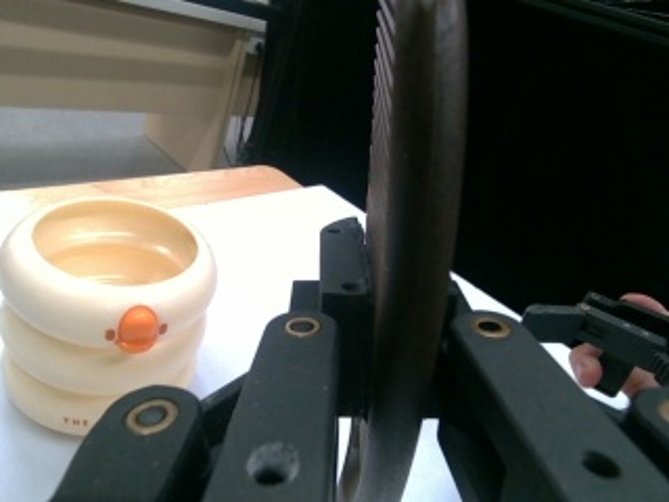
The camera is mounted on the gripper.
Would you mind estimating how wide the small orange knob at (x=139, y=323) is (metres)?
0.016

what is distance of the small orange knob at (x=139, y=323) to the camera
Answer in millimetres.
198

